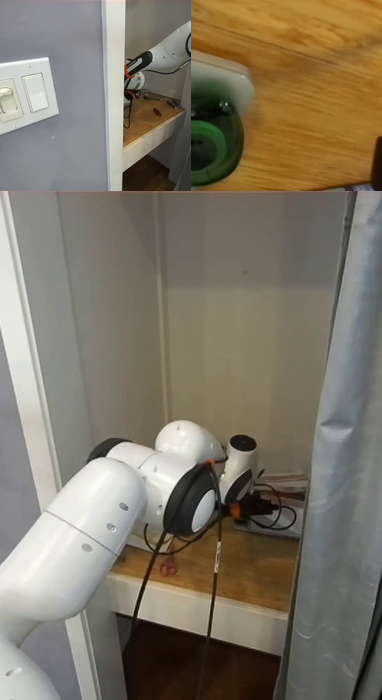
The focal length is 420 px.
[request] Which is at less depth: point x=379, y=183 or point x=321, y=37?
Options: point x=379, y=183 | point x=321, y=37
[reply] point x=379, y=183
[request] So is the green translucent tape dispenser near x=195, y=142 further from the camera than 10 inches, would you say?
Options: Yes | No
[reply] No
[request] How far back from the lens is point x=275, y=56?
Options: 13.7 inches | 8.4 inches
[reply] 8.4 inches
[request] What distance separates point x=227, y=145 from the camera?
Options: 7.7 inches | 13.4 inches | 23.3 inches
[reply] 7.7 inches
[request] Give the depth of point x=349, y=15 relative to the camera.
Options: 3.8 inches | 8.1 inches | 17.2 inches | 36.6 inches
[reply] 8.1 inches
